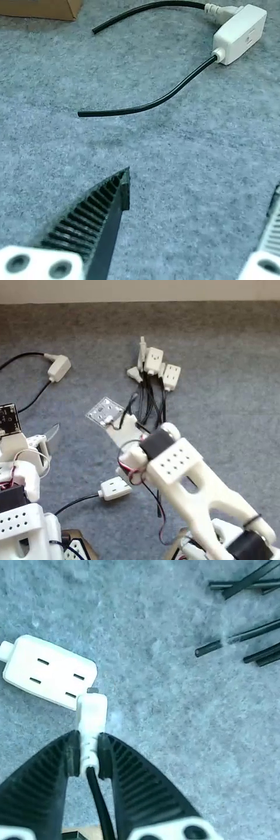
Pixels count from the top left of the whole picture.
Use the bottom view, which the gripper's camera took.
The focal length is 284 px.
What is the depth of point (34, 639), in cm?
16.7
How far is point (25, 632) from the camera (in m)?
0.178
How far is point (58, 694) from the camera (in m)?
0.171
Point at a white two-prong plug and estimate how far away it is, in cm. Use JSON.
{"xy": [90, 714], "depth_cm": 13.4}
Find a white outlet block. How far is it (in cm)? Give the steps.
Pixel: (49, 672)
Edges: (33, 694), (55, 645)
Size in pixels = √((55 - 33)² + (694 - 645)²) = 54 px
Real size ≈ 3.2 cm
Depth = focal length × real size / size in pixels = 284 × 3.2 / 54 = 16.8 cm
